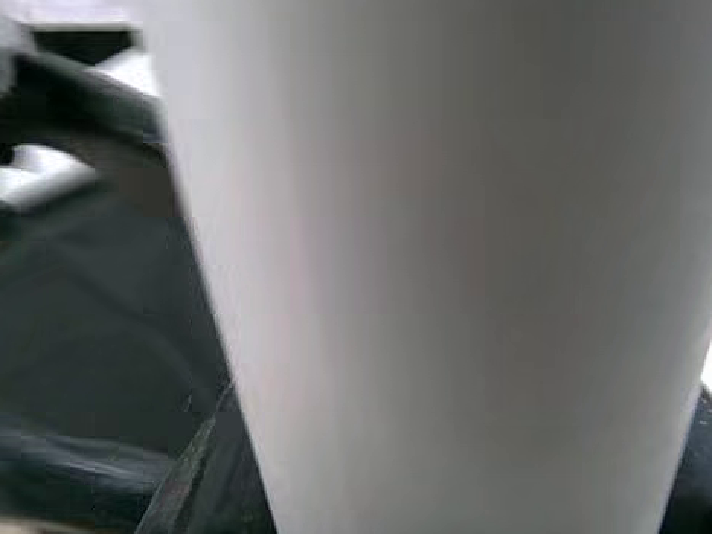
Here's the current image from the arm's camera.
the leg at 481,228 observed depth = 4.5cm
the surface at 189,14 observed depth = 4.5cm
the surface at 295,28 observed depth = 4.1cm
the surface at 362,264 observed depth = 4.8cm
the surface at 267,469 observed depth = 5.8cm
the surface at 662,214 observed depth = 4.6cm
